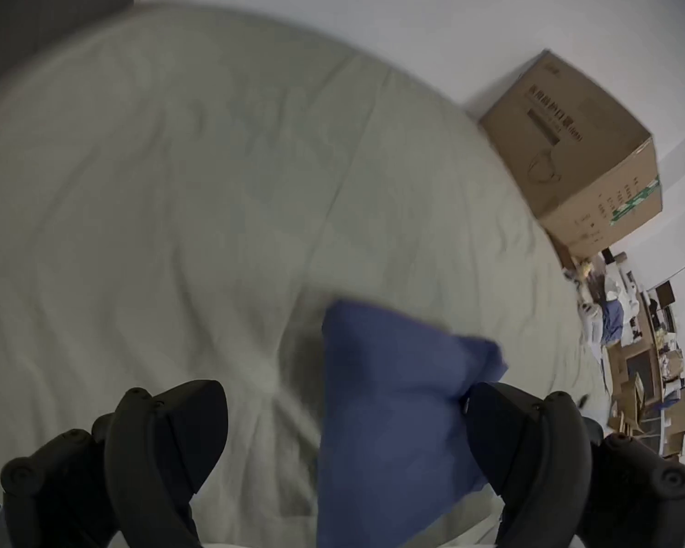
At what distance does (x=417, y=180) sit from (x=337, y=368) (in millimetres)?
302

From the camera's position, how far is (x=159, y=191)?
0.18m

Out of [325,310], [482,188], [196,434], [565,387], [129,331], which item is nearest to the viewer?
[196,434]

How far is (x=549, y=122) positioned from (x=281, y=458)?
109.3cm

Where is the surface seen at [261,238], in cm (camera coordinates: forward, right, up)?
(20.9, -6.7, 2.9)

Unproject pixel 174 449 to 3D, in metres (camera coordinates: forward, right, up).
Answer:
(0.049, -0.044, -0.047)

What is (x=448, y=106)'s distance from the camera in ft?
2.47

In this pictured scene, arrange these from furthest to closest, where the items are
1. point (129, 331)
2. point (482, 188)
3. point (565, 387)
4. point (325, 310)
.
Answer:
point (482, 188), point (565, 387), point (325, 310), point (129, 331)

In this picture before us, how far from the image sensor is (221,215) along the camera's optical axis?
201 millimetres

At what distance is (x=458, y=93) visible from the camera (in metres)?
0.84

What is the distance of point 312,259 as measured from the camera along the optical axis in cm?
22.4

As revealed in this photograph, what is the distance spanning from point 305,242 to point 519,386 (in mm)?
336

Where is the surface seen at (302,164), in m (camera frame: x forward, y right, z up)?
(0.270, -0.044, 0.121)

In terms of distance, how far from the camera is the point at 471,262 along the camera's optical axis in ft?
1.11

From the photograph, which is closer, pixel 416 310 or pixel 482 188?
pixel 416 310

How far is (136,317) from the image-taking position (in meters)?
0.14

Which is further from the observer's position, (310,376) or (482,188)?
(482,188)

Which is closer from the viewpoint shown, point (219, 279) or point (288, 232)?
point (219, 279)

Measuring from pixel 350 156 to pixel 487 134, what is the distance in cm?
90.6

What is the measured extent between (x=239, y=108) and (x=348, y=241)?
0.725 feet

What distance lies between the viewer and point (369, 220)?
0.911ft

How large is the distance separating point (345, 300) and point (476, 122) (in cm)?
108.3

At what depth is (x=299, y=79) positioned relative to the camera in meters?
0.36
